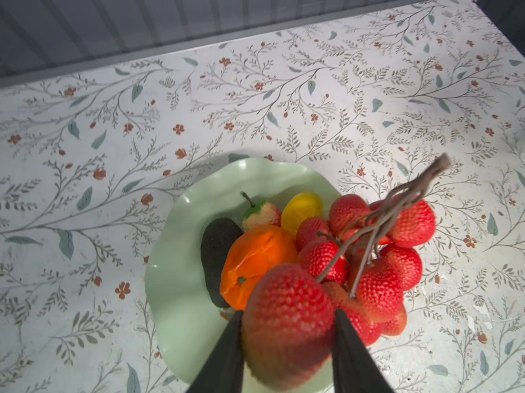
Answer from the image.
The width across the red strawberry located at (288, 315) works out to 3 cm.
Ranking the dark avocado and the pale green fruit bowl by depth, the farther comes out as the dark avocado.
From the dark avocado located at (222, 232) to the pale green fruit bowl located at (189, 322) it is 9 cm.
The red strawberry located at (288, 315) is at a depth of 8 cm.
